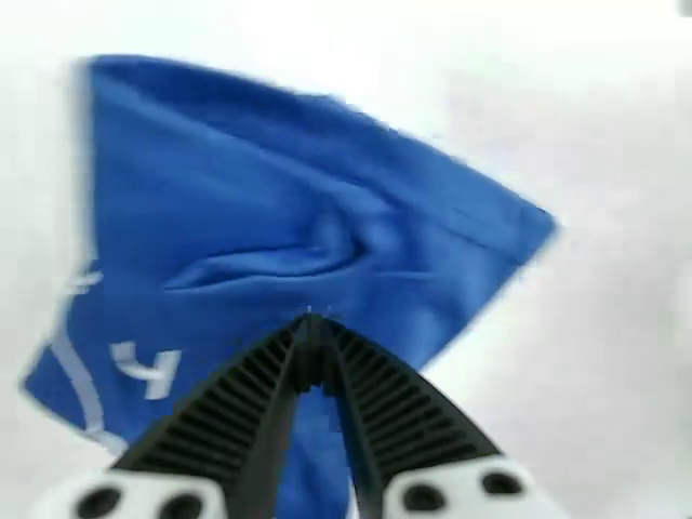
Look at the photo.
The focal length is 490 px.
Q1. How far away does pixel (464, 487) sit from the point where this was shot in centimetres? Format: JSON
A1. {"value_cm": 7.4}

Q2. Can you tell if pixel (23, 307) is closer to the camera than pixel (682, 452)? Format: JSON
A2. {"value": true}

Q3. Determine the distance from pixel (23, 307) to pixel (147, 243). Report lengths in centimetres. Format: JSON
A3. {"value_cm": 6.2}

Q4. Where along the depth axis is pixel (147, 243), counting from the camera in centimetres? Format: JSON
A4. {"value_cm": 16.5}

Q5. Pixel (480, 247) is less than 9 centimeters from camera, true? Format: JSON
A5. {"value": false}

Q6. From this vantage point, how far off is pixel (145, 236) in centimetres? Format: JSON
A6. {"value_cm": 16.4}

